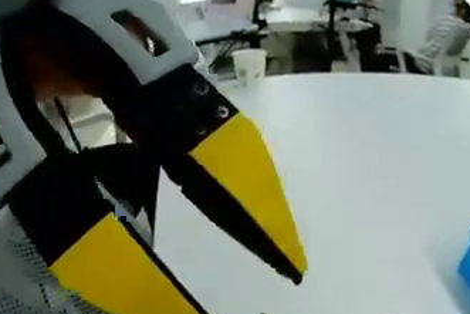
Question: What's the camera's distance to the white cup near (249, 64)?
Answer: 22.5 in

